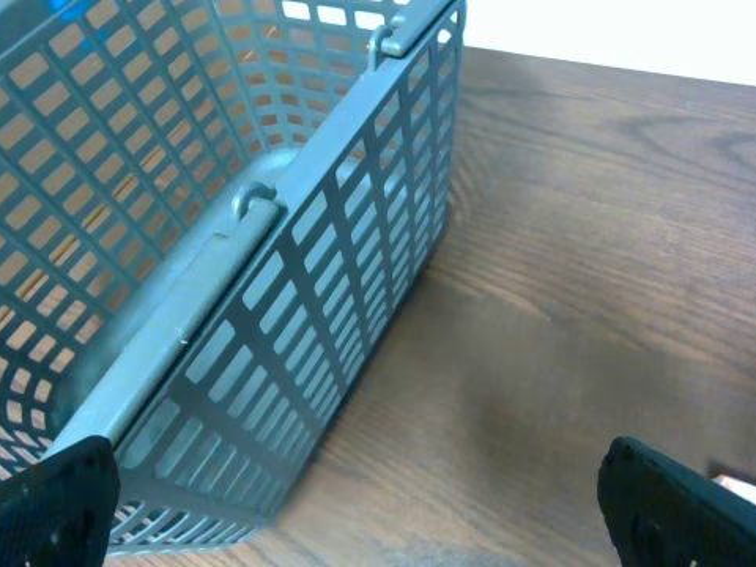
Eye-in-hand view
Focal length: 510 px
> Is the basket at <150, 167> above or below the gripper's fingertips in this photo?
Above
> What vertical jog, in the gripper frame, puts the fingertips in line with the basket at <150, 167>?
3.4 cm down
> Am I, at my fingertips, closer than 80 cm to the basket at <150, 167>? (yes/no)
Yes
